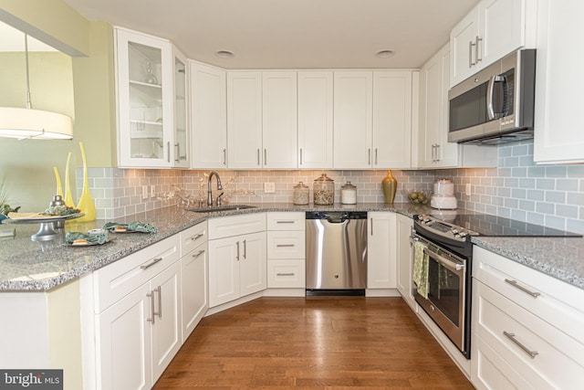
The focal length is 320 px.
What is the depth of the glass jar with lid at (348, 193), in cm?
347.3
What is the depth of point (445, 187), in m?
2.951
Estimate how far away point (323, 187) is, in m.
3.529
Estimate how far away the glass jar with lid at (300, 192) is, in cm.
352.5
